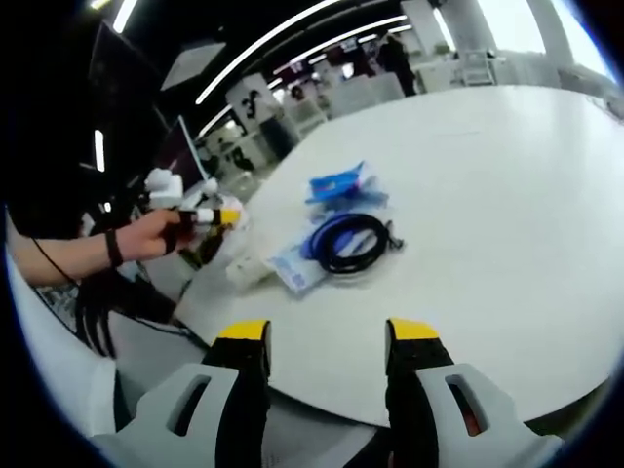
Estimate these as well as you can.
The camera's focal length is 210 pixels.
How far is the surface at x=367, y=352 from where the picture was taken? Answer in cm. 18.8 cm
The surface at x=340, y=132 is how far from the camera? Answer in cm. 80.6 cm
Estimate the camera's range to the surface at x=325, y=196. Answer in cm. 38.7 cm
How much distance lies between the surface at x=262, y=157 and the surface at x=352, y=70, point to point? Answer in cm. 239.9 cm
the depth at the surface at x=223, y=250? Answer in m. 0.521 m
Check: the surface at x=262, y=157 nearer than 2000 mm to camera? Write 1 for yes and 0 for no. 0
